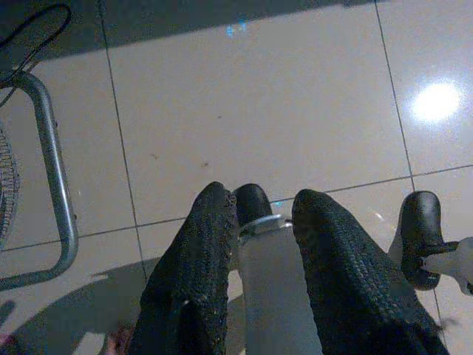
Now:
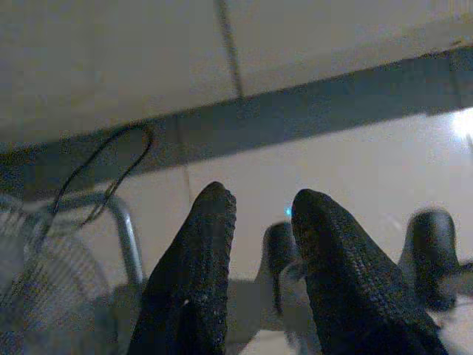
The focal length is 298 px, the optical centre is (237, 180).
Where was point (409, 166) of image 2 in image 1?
[325, 53]
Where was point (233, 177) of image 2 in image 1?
[154, 62]
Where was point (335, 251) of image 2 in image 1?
on the gripper
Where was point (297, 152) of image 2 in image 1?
[217, 38]
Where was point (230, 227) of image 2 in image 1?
on the gripper
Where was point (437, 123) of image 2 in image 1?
[351, 13]
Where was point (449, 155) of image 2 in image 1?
[362, 43]
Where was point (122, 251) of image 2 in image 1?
[37, 129]
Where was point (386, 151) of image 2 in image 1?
[303, 39]
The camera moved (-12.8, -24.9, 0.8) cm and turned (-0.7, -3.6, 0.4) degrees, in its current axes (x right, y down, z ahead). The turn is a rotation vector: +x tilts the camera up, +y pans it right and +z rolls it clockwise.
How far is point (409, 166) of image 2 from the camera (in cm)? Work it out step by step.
In image 1: (325, 53)
Lens distortion: small
With the camera's turn undone = (325, 53) rotated by (0.7, 3.6, -0.4) degrees = (345, 45)
Disparity in y = 45 - 166 = -121 px
Pixels from centre = 45 - 180 = -135 px
Depth = (focal length * move down - pixels from centre * move ahead) / disparity = (298 * (-24.9) - (-135) * 0.8) / (-121) = (-7420.2 - (-108)) / (-121) = -7312.2 / (-121) = 60.4 cm
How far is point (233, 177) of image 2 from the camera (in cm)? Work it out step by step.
In image 1: (154, 62)
Lens distortion: small
With the camera's turn undone = (154, 62) rotated by (0.7, 3.6, -0.4) degrees = (173, 60)
Disparity in y = 60 - 177 = -117 px
Pixels from centre = 60 - 180 = -120 px
Depth = (focal length * move down - pixels from centre * move ahead) / disparity = (298 * (-24.9) - (-120) * 0.8) / (-117) = (-7420.2 - (-96)) / (-117) = -7324.2 / (-117) = 62.6 cm
